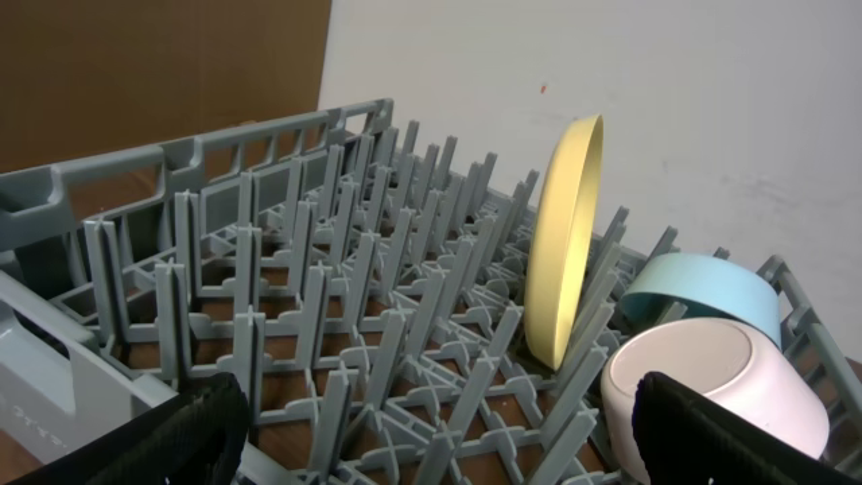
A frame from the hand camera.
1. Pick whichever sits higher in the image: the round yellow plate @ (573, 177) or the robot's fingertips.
The round yellow plate @ (573, 177) is higher in the image.
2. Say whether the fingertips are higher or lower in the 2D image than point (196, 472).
The fingertips are higher in the 2D image.
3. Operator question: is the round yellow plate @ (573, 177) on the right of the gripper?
Yes
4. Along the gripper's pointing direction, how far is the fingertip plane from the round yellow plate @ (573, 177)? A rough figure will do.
17 cm in the pointing direction.
